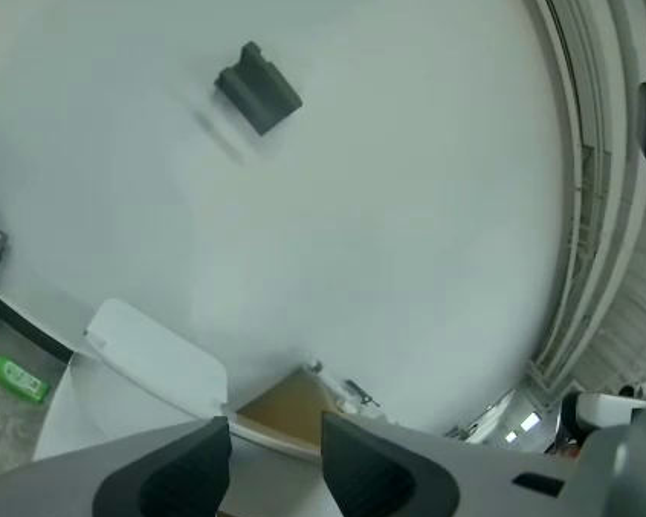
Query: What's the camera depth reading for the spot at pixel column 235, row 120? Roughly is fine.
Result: 491 millimetres
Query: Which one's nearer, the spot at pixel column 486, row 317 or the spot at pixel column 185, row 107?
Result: The spot at pixel column 185, row 107
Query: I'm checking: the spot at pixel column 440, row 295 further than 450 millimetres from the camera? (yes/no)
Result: Yes
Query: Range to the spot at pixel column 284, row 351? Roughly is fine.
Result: 815 millimetres
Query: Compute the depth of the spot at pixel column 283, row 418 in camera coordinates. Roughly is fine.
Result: 730 millimetres
